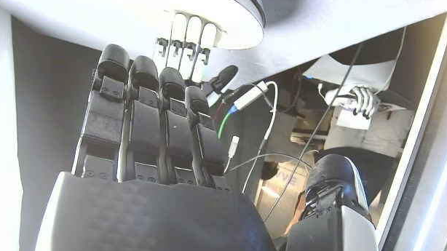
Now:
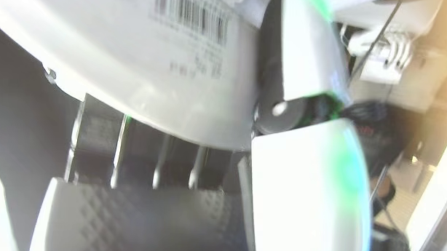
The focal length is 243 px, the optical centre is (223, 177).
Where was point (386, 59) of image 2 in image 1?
[355, 109]
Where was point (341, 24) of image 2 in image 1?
[318, 80]
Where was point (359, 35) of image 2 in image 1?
[334, 88]
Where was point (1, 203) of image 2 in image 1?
[18, 202]
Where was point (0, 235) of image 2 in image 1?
[11, 232]
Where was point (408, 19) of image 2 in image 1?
[369, 78]
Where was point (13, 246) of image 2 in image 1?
[19, 246]
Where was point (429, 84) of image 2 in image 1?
[396, 133]
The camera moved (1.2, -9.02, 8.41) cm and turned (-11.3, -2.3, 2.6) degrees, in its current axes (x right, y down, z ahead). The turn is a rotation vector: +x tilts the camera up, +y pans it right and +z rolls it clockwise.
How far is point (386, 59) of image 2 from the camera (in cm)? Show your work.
Same point in image 1: (355, 109)
Lens distortion: too large to triangulate
Depth ≈ 77.4 cm
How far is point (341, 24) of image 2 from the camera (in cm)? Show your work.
Same point in image 1: (318, 80)
Lens distortion: too large to triangulate
Depth ≈ 83.6 cm
